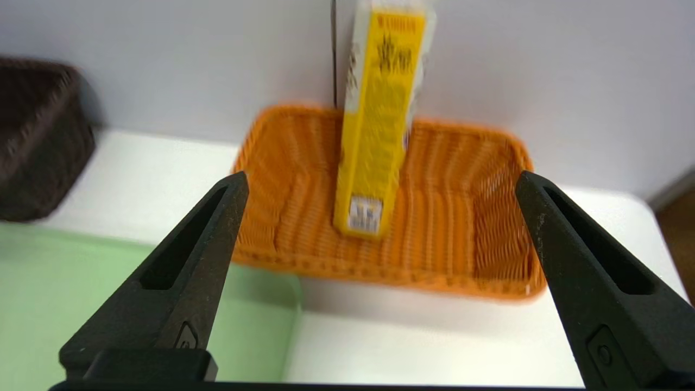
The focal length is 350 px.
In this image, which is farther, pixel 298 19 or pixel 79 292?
pixel 79 292

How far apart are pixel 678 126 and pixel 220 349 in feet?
1.724

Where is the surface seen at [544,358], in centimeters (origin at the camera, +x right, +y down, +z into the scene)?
(18.8, 15.5, 33.9)

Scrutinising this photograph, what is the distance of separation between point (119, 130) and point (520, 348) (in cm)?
57.7

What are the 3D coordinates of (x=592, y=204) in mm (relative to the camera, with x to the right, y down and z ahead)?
(312, 9, 450)

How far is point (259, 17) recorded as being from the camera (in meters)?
0.337

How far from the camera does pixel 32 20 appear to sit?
0.370 metres

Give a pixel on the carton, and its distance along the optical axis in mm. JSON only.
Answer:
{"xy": [380, 125], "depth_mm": 297}

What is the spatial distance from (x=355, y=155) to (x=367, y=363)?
0.195 metres

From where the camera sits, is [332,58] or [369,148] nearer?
[369,148]

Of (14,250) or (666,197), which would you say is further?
(666,197)

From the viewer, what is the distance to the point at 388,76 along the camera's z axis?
274mm

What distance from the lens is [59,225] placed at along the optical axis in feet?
1.340

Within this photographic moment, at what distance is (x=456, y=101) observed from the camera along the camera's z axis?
386 millimetres

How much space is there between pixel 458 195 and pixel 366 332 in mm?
197

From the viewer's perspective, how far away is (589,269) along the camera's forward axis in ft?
0.257

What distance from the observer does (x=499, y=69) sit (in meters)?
0.350

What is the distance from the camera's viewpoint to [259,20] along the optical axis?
1.117ft
